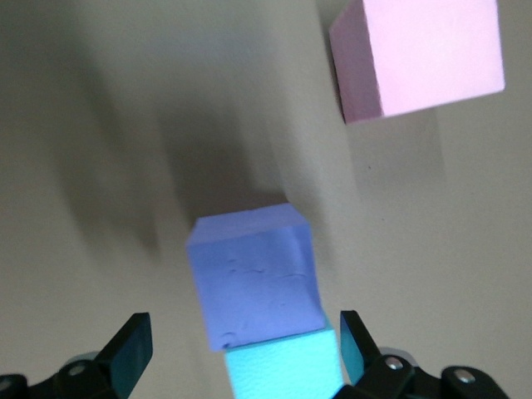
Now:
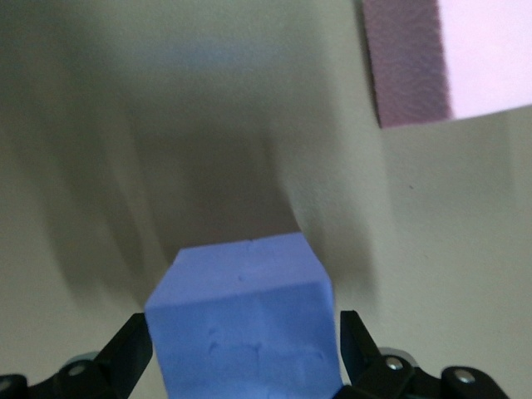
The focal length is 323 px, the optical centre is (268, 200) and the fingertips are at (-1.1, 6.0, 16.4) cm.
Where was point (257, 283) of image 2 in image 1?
[261, 229]
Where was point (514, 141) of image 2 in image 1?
[442, 131]
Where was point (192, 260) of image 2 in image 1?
[210, 222]
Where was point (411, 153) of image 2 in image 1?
[368, 142]
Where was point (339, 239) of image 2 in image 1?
[317, 208]
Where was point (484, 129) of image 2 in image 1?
[420, 122]
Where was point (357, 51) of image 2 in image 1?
[327, 68]
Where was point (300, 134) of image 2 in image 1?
[286, 127]
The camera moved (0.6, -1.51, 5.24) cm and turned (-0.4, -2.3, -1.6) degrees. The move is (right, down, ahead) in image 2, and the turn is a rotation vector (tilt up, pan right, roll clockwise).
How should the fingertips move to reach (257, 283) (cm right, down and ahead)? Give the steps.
Match in image 1: (261, 229)
Lens distortion: small
Corrected for the turn = (261, 229) rotated by (0.4, 2.3, 1.6) degrees = (273, 227)
Shift in y = 227 - 283 = -56 px
Pixels from centre = 227 - 200 = 27 px
Depth = (focal length · move down - pixels from centre · move ahead) / shift = (323 · (-1.51) - 27 · 5.24) / (-56) = (-487.73 - 141.48) / (-56) = -629.21 / (-56) = 11.2 cm
Right of the camera = (x - centre x) · depth / focal length = (257 - 268) · 11.2 / 323 = -0.4 cm
Down from the camera = (y - centre y) · depth / focal length = (283 - 200) · 11.2 / 323 = 2.9 cm
From the fingertips = (right, down, depth) - fingertips = (-0.4, 2.9, 11.2) - (-1.1, 6.0, 16.4) = (0.7, -3.1, -5.2) cm
Between the fingers? no
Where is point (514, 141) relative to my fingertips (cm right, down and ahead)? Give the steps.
Match in image 1: (442, 131)
Lens distortion: small
Corrected for the turn = (442, 131) rotated by (0.4, 2.3, 1.6) degrees = (461, 132)
Shift in x = 461 - 514 = -53 px
Pixels from centre = 461 - 268 = 193 px
Depth = (focal length · move right - pixels from centre · move ahead) / shift = (323 · 0.6 - 193 · 5.24) / (-53) = (193.8 - 1011.32) / (-53) = -817.52 / (-53) = 15.4 cm
Right of the camera ≈ 11.9 cm
Down from the camera ≈ -2.9 cm
From the fingertips = (right, down, depth) - fingertips = (11.9, -2.9, 15.4) - (-1.1, 6.0, 16.4) = (13.0, -8.9, -1.0) cm
Between the fingers? no
